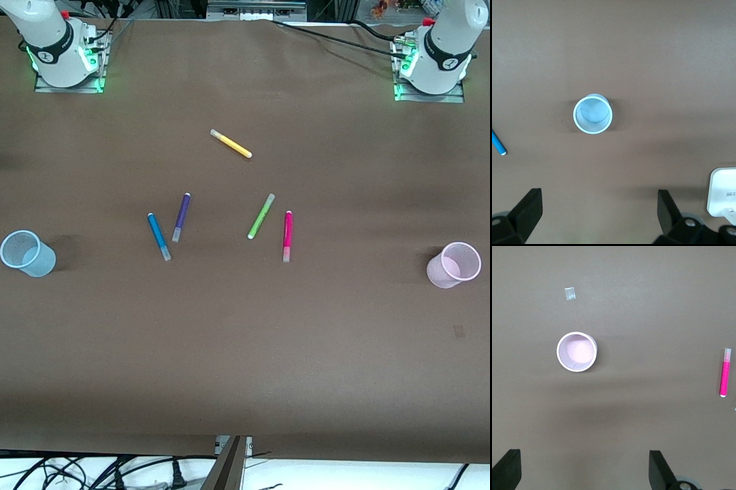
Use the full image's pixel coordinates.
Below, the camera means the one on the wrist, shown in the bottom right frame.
Question: What's the z-distance of the pink cup at <577, 351> from the camera (cm)? Tell me briefly.
Answer: Maybe 58.2 centimetres.

Question: What's the z-distance of the pink marker at <725, 372> from the camera (cm)? Tell me briefly.
Answer: Maybe 59.6 centimetres.

Question: What's the z-distance of pixel <525, 409> from the camera (cm)? Tell me briefly.
Answer: Maybe 61.2 centimetres.

Question: What's the z-distance of pixel <501, 464> from the camera (cm)? Tell me briefly.
Answer: Maybe 12.2 centimetres.

Question: What's the z-distance of pixel <573, 342> from the camera (cm)? Tell me briefly.
Answer: Maybe 57.7 centimetres.

Question: What's the z-distance of pixel <709, 314> from the camera (cm)? Tell me briefly.
Answer: Maybe 57.7 centimetres.

